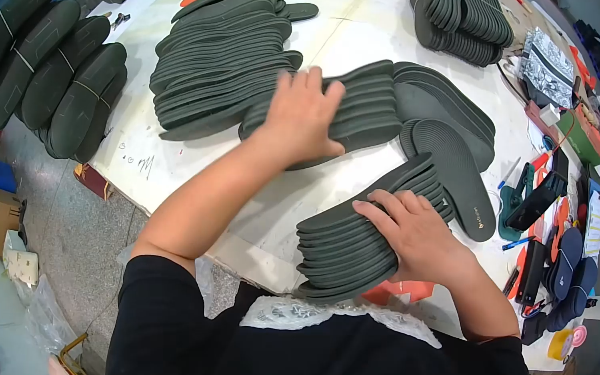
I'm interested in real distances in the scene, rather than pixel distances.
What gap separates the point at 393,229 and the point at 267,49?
1.229ft

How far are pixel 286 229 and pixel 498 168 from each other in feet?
1.612

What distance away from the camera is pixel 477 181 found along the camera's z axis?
368mm

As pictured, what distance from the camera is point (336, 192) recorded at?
41.3 centimetres

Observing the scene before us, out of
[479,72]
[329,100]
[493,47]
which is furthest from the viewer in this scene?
[479,72]

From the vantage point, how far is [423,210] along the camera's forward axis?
0.959ft

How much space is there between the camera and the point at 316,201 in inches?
16.19

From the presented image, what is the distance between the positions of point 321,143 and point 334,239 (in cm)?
12.3

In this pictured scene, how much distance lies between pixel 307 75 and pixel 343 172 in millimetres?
181

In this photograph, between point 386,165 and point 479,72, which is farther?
point 479,72

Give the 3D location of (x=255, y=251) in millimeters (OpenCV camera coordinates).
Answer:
(-73, 104, 392)

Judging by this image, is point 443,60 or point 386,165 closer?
point 386,165

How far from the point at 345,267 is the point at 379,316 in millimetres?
81

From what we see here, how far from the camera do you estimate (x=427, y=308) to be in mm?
370

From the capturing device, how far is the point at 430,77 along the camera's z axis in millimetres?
406

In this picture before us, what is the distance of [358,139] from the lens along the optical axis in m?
0.433

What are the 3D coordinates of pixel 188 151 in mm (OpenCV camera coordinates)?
(-213, -68, 432)

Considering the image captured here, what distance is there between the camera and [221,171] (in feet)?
0.858

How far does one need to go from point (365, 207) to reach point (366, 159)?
14.7cm

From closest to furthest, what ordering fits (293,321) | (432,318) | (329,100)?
(293,321)
(329,100)
(432,318)

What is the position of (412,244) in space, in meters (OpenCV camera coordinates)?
(0.137, 0.069, 0.271)

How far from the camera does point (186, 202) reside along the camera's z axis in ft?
0.819

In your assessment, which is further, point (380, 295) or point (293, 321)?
point (380, 295)
